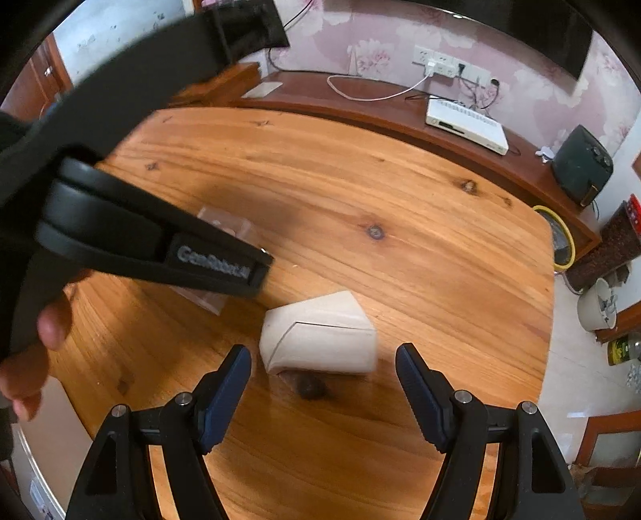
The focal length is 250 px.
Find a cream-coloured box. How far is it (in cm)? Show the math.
Location: (321, 332)
Edges: (261, 331), (377, 333)
Apparent span = sqrt((377 - 261)^2 + (333 - 331)^2) = 116 px
Physical span ≈ 5.8 cm
Distance from the camera = focal length * physical span / apparent span = 250 * 5.8 / 116 = 12.5 cm
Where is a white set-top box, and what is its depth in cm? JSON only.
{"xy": [467, 125], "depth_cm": 62.2}
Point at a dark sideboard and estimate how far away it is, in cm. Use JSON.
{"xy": [400, 115], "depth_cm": 69.3}
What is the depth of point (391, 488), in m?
0.10
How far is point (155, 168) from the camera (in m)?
0.21
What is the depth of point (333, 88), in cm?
79.2
